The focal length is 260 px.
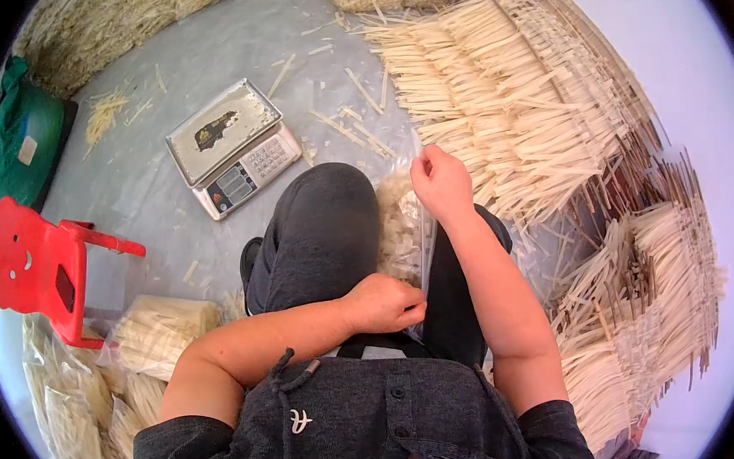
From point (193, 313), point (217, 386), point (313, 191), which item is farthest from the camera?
point (193, 313)

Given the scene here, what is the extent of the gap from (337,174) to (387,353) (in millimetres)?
278

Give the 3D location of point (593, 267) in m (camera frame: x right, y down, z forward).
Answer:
(0.896, 0.152, 0.741)

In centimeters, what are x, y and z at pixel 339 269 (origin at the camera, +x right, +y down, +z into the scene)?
(-3.9, 5.7, 36.5)

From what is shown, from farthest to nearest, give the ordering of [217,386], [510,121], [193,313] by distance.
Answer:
[510,121], [193,313], [217,386]

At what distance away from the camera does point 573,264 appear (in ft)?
3.113

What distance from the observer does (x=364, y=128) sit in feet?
2.746

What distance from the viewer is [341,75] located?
2.846 ft

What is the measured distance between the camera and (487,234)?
30.7cm

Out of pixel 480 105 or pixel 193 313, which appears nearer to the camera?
pixel 193 313

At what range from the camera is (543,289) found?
847 mm

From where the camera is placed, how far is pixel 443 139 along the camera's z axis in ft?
2.842

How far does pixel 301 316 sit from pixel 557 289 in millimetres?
1056

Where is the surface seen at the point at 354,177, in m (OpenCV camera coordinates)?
(-0.019, -0.084, 0.418)

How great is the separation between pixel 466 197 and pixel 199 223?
727 millimetres

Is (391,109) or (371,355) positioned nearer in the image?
(371,355)

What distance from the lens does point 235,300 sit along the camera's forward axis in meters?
0.660

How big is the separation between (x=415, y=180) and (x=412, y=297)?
0.520 feet

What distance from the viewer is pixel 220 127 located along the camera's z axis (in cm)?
64.9

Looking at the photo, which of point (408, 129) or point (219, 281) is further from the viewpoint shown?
point (408, 129)

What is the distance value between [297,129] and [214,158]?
29.3cm

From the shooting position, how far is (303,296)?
35.0 centimetres

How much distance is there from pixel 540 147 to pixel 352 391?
3.134 ft
